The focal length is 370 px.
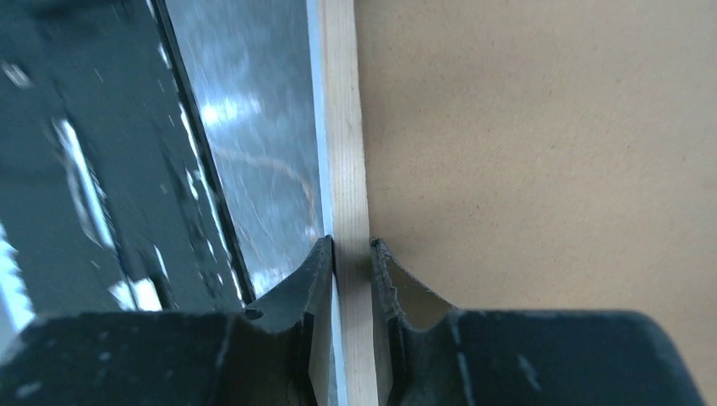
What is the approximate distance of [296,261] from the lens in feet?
0.727

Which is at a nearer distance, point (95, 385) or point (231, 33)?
point (95, 385)

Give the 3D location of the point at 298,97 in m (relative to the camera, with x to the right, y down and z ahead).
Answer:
(-0.034, -0.062, 0.213)

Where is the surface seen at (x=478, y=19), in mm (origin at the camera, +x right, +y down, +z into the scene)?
(60, -90, 178)

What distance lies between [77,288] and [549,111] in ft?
0.921

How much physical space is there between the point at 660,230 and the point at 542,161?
0.088 m

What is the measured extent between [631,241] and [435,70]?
0.502 feet

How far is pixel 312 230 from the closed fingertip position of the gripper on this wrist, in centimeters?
7.5

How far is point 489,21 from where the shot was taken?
179 millimetres

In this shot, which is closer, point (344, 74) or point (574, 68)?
point (344, 74)

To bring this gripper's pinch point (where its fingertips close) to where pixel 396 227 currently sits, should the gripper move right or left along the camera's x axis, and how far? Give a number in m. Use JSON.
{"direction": "right", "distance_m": 0.022}

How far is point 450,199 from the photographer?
192 mm

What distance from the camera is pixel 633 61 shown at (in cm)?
19.8

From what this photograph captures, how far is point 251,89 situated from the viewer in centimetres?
21.1

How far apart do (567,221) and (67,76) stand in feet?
0.944

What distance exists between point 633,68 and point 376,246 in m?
0.184

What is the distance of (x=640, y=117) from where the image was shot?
0.666 feet

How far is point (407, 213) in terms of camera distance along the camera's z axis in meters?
0.187

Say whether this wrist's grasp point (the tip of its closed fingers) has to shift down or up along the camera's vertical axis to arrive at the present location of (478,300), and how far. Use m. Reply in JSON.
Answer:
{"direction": "down", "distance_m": 0.037}

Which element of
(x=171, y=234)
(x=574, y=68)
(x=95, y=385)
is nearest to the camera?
(x=95, y=385)

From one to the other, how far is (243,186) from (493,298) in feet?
0.513

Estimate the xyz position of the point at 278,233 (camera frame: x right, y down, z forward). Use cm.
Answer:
(-4.7, 1.7, 21.9)

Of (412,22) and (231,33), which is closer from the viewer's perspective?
(412,22)

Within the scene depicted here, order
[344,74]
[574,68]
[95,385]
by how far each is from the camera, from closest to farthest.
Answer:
[95,385], [344,74], [574,68]

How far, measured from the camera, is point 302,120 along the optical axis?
215 mm

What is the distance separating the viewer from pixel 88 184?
8.02 inches

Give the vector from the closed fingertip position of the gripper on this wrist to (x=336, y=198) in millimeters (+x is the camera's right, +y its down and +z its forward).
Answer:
(-7, -19, 5)
